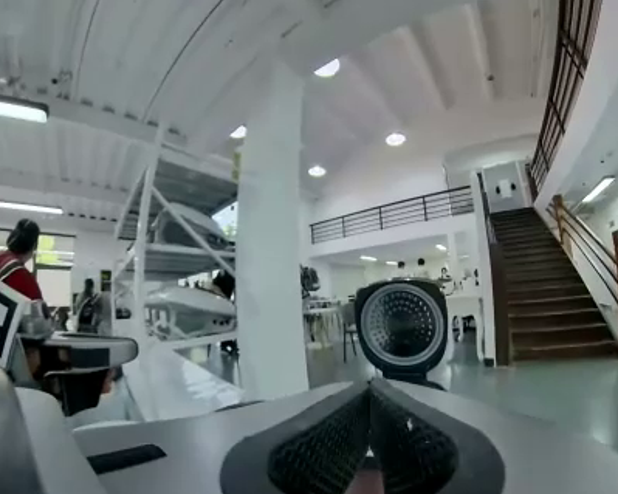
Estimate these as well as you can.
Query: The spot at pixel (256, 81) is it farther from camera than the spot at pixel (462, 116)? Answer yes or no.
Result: No
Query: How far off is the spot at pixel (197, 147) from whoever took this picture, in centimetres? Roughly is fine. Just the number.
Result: 249
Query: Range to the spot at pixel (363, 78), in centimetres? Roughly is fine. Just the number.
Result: 447
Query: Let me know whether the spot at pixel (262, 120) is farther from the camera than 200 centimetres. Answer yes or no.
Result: No
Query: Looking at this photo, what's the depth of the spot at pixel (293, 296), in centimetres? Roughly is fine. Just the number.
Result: 118
